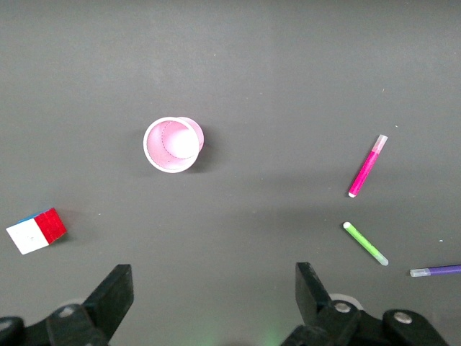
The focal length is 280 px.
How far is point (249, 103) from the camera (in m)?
0.525
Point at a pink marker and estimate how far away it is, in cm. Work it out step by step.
Pixel: (375, 151)
Edge pixels: (350, 197), (384, 135)
Size in pixels = √((384 - 350)² + (197 - 135)²) = 71 px
Real size ≈ 13.3 cm
Depth = focal length · real size / size in pixels = 280 · 13.3 / 71 = 52.5 cm
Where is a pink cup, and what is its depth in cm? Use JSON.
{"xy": [173, 140], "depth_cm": 54.1}
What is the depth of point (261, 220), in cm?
58.2
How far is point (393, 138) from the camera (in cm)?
53.6
